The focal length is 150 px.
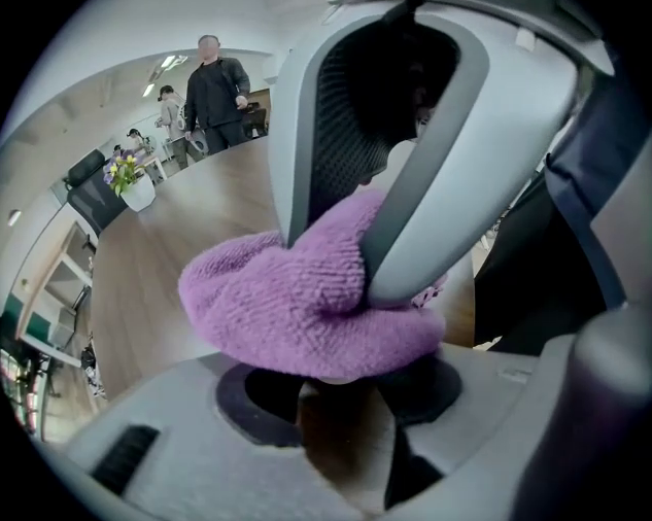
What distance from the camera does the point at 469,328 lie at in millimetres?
106

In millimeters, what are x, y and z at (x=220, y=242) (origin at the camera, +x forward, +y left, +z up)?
(172, 129, 22)

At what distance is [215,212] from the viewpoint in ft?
0.691

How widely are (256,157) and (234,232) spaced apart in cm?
33.8

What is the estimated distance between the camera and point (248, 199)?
0.231 meters

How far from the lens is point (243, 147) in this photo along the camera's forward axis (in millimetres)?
480

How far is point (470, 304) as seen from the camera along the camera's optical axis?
4.77 inches

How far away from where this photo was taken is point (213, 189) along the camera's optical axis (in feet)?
0.854

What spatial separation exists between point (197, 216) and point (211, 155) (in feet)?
1.544

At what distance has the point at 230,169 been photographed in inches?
12.96

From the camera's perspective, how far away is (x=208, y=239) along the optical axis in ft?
0.574

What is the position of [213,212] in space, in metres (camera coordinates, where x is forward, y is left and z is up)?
(0.211, 0.178, 0.075)

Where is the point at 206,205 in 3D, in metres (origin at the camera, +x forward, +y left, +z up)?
(0.226, 0.209, 0.094)

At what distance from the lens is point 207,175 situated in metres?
0.317
